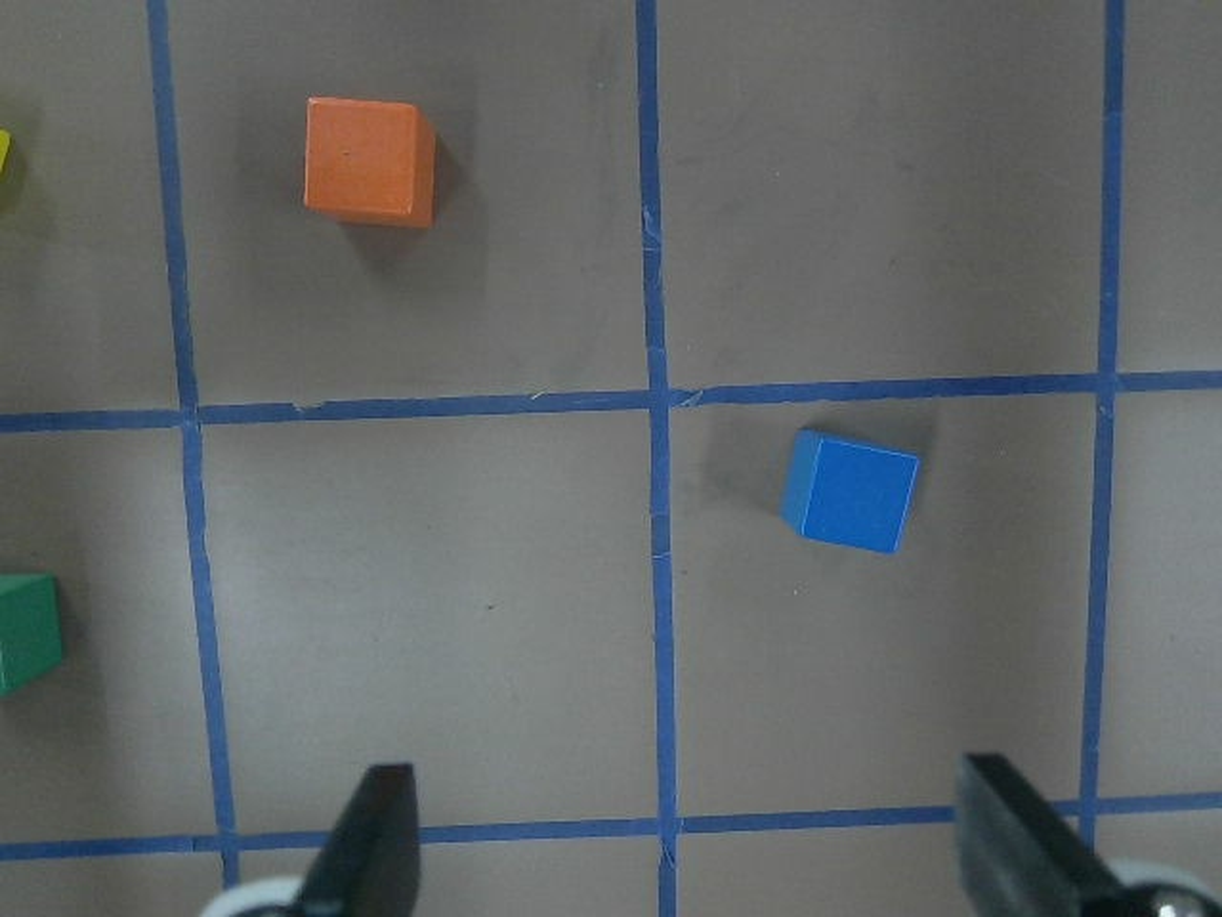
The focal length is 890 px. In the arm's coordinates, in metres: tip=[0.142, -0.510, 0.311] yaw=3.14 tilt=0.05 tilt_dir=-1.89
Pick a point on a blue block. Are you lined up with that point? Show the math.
Blue block: at (850, 488)
Where the gripper would land: (630, 530)
Error right in the picture ≈ 0.104 m
Error up in the picture ≈ 0.024 m
Picture right, in the arm's axes = (cos(yaw), sin(yaw)) = (cos(3.14), sin(3.14)) = (-1.000, 0.002)
Picture up, in the arm's axes = (-sin(yaw), cos(yaw)) = (-0.002, -1.000)
Move = error right × picture right + error up × picture up = 0.104 × (-1.000, 0.002) + 0.024 × (-0.002, -1.000) = (-0.104, -0.024) m
Target = tip + move = (0.142, -0.510) + (-0.104, -0.024) = (0.038, -0.534) m
Distance to move = √((-0.104)² + (-0.024)²) = 0.107 m
Lined up (within 0.02 m)? 0.107 ≥ 0.02, so no
